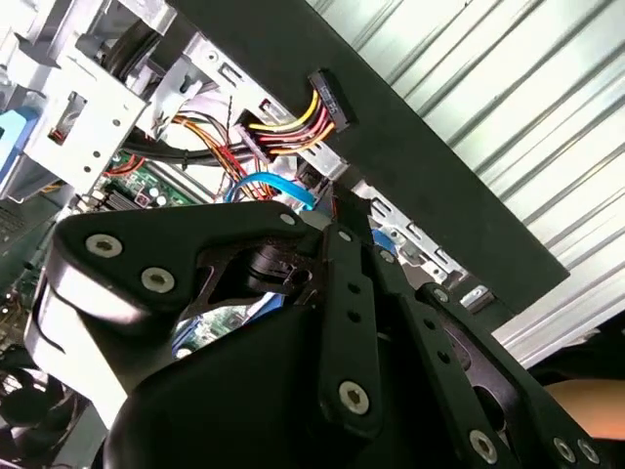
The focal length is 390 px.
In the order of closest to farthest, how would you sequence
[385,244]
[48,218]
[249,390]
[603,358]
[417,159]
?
[249,390]
[417,159]
[385,244]
[48,218]
[603,358]

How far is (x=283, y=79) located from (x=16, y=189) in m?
0.164

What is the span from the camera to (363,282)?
9.8 centimetres

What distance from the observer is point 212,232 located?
92 millimetres

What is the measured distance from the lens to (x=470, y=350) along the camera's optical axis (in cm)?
10.9

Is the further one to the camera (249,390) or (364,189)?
(364,189)

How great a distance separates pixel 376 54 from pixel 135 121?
21.6cm

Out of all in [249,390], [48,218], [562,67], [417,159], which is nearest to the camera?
[249,390]

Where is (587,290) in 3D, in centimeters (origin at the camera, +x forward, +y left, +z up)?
(42.1, -30.4, -6.4)

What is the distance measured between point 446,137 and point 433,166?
0.637 feet

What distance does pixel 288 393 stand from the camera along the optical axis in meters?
0.068

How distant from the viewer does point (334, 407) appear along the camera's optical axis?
0.060 m

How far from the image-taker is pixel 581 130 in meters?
0.344

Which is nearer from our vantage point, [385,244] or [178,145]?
[385,244]

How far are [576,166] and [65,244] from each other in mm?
419

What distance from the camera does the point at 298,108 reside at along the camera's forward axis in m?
0.166

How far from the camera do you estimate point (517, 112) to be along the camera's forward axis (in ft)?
1.111

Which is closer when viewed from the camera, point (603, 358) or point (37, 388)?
point (37, 388)

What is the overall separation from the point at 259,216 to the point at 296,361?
1.79 inches

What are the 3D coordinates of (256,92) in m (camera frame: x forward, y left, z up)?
(0.167, 0.024, 0.061)

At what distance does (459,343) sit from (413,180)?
9.0 cm

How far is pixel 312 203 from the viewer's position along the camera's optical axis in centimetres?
26.4

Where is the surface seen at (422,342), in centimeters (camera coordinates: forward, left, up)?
(8.7, -2.5, -2.5)
